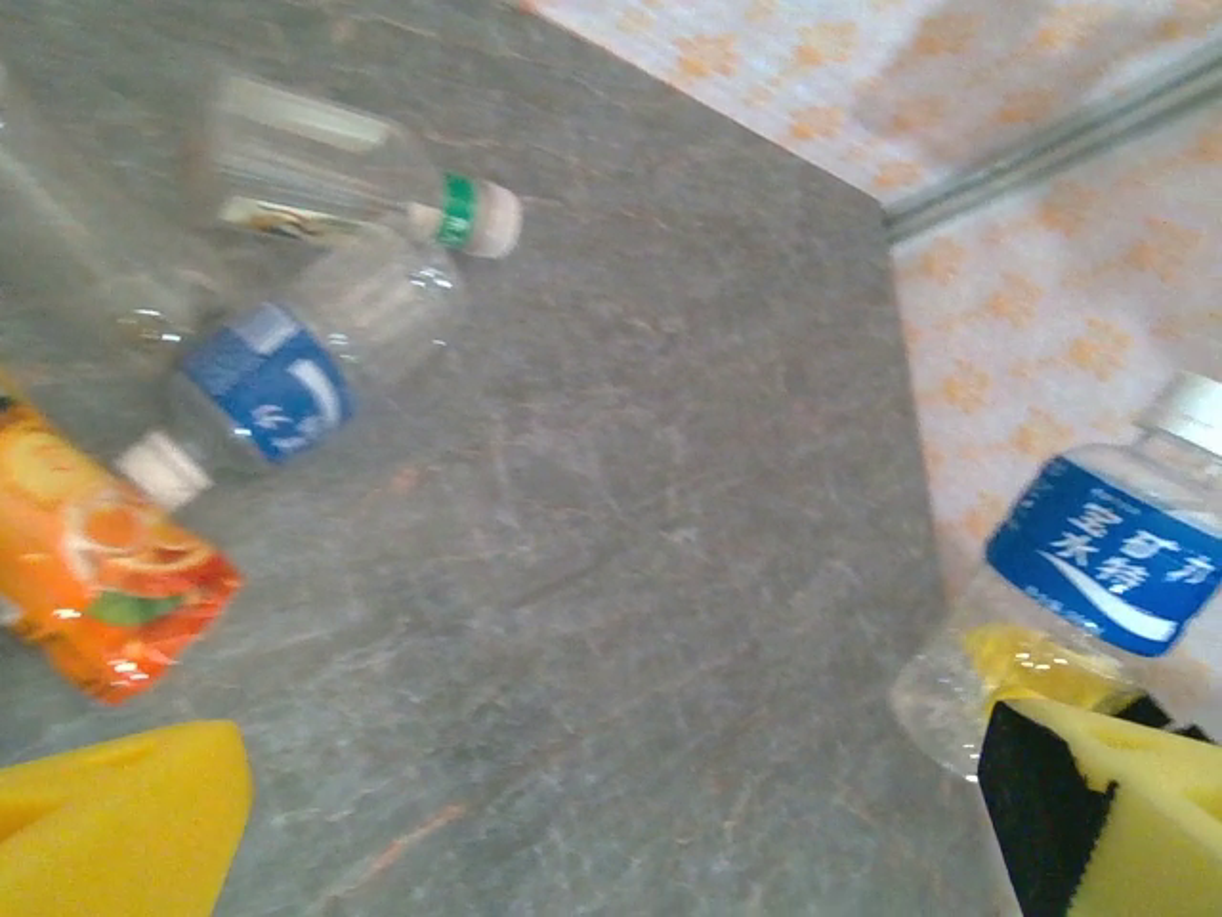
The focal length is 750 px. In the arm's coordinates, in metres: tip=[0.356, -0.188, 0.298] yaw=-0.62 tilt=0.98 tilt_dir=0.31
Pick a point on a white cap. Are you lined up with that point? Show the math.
White cap: at (159, 467)
Going straight down, the gripper lands at: (151, 698)
Offset right in the image: about -0.015 m
Offset up in the image: about 0.089 m
Image right, in the arm's axes = (cos(yaw), sin(yaw)) = (cos(-0.62), sin(-0.62)) = (0.814, -0.581)
Image up, in the arm's axes = (-sin(yaw), cos(yaw)) = (0.581, 0.814)
Move = offset right * image right + offset up * image up = -0.015 * (0.814, -0.581) + 0.089 * (0.581, 0.814) = (0.039, 0.081) m
New position = tip + move = (0.356, -0.188) + (0.039, 0.081) = (0.395, -0.107) m
Distance to move = sqrt(0.039^2 + 0.081^2) = 0.090 m
Lined up (within 0.02 m)? 0.090 >= 0.02, so no
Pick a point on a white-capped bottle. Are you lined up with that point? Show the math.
White-capped bottle: at (291, 163)
Going straight down, the gripper lands at: (151, 698)
Offset right in the image: about 0.014 m
Offset up in the image: about 0.230 m
Image right, in the arm's axes = (cos(yaw), sin(yaw)) = (cos(-0.62), sin(-0.62)) = (0.814, -0.581)
Image up, in the arm's axes = (-sin(yaw), cos(yaw)) = (0.581, 0.814)
Move = offset right * image right + offset up * image up = 0.014 * (0.814, -0.581) + 0.230 * (0.581, 0.814) = (0.145, 0.179) m
New position = tip + move = (0.356, -0.188) + (0.145, 0.179) = (0.501, -0.009) m
Distance to move = sqrt(0.145^2 + 0.179^2) = 0.230 m
Lined up (within 0.02 m)? 0.230 >= 0.02, so no
